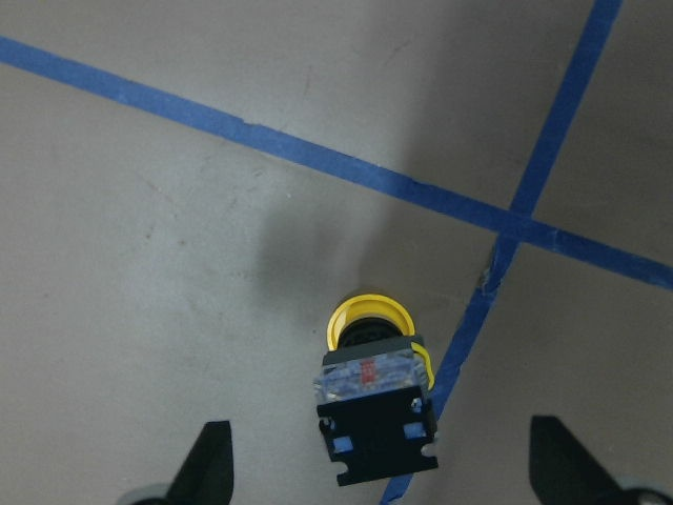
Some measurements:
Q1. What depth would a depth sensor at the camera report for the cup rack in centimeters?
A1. This photo doesn't show any cup rack.

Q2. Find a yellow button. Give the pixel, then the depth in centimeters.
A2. (x=373, y=395), 14.6 cm

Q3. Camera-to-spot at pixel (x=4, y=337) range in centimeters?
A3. 22.6 cm from the camera.

